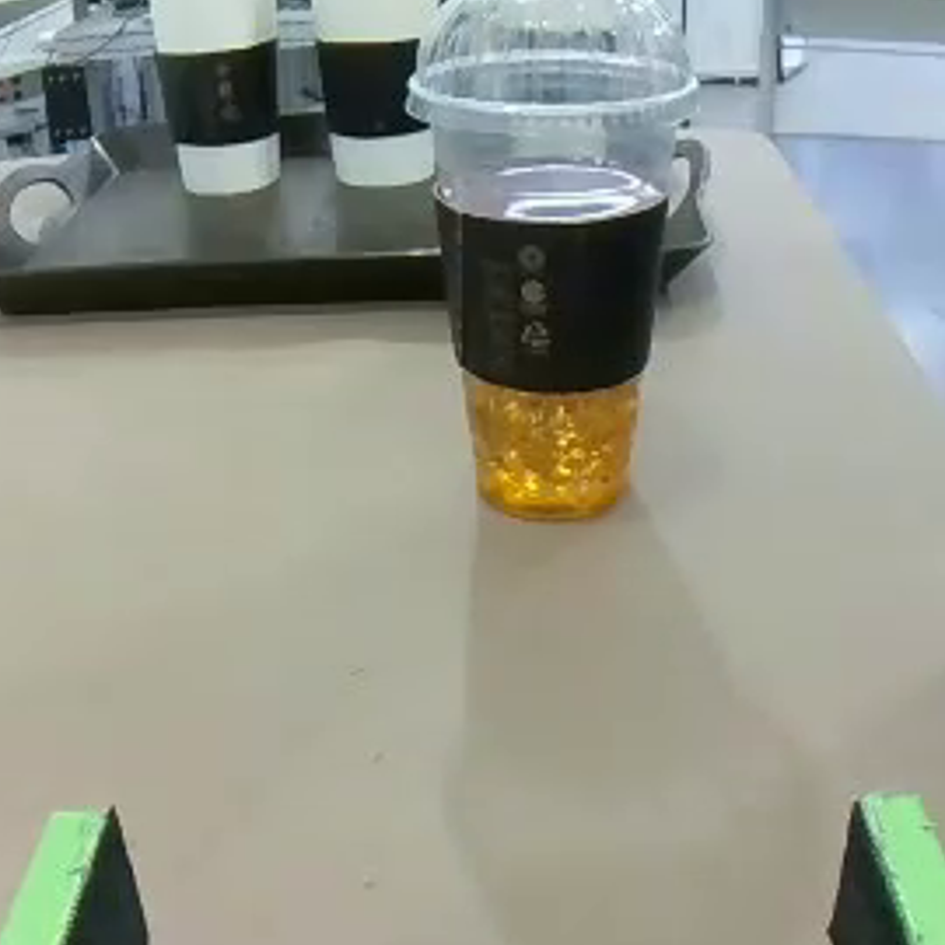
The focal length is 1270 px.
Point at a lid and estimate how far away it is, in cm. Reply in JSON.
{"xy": [530, 54], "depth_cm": 35.4}
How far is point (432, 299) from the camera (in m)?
0.612
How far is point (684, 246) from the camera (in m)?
0.591
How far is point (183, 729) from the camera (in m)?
0.347
